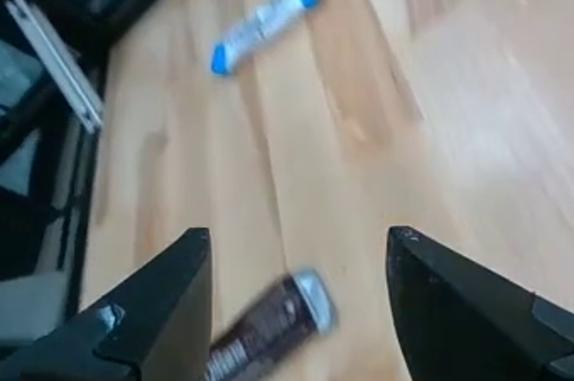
How much up-down offset separates the dark bar @ x=264, y=332 from the TCP's approach line in the tool frame?
A. 98 mm up
B. 98 mm down

B

In which direction and by how much should the end effector translate sideways to align with the dark bar @ x=264, y=332? In mm, please.

9 mm left

Ignoring left-right and up-down, how far ahead of the fingers along the tool axis is the dark bar @ x=264, y=332?
A. 104 mm
B. 50 mm

A

